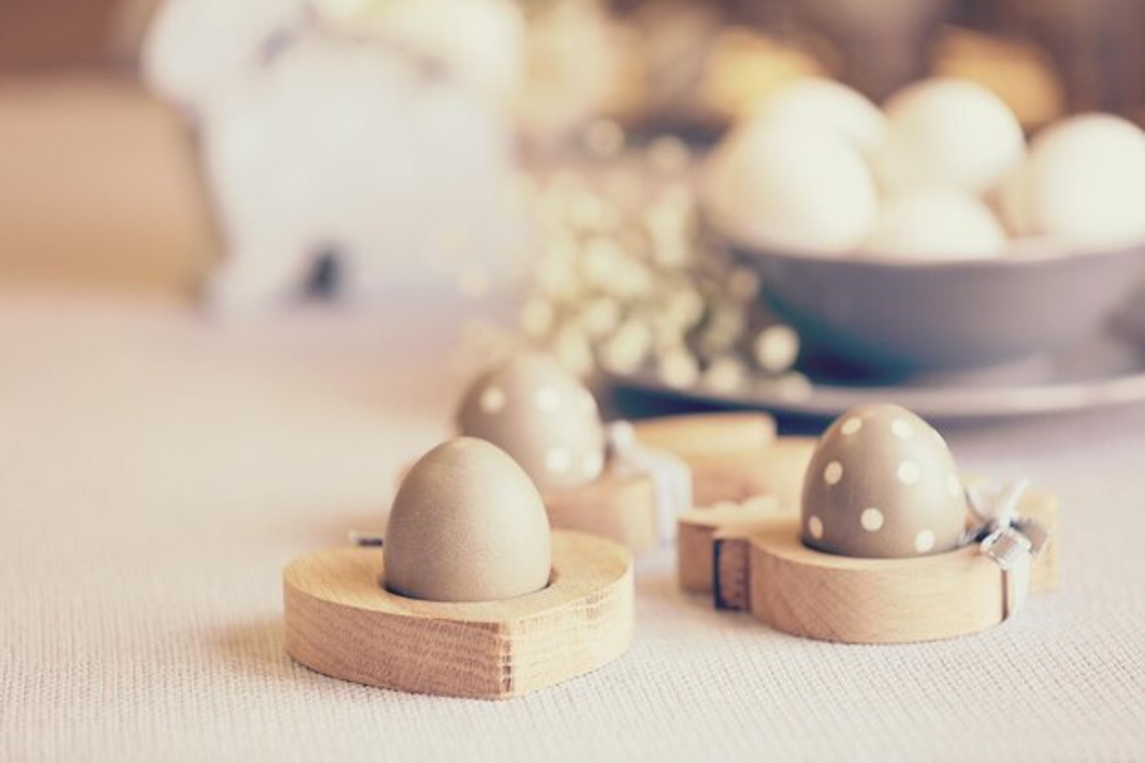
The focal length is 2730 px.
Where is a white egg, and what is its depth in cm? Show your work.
Pixel: (791, 189)
Edge pixels: (705, 171), (877, 207)
Size in pixels = √((877 - 705)² + (207 - 171)²) = 176 px
True size ≈ 6.2 cm
Distance = focal length · true size / size in pixels = 2730 · 6.2 / 176 = 96.2 cm
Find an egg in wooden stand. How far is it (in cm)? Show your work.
Pixel: (875, 544)
Edge pixels: (681, 551), (1054, 544)
Size in pixels = √((1054 - 681)² + (551 - 544)²) = 373 px
True size ≈ 10.0 cm
Distance = focal length · true size / size in pixels = 2730 · 10.0 / 373 = 73.2 cm
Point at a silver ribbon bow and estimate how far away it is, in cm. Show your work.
Pixel: (1006, 537)
Edge pixels: (995, 489), (1016, 610)
Size in pixels = √((1016 - 995)² + (610 - 489)²) = 123 px
True size ≈ 3.3 cm
Distance = focal length · true size / size in pixels = 2730 · 3.3 / 123 = 73.2 cm
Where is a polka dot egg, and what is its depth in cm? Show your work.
Pixel: (882, 487)
Edge pixels: (807, 474), (964, 502)
Size in pixels = √((964 - 807)² + (502 - 474)²) = 159 px
True size ≈ 4.3 cm
Distance = focal length · true size / size in pixels = 2730 · 4.3 / 159 = 73.8 cm
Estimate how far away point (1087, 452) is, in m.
0.937
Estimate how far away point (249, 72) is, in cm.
125.0
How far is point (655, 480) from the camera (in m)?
0.821
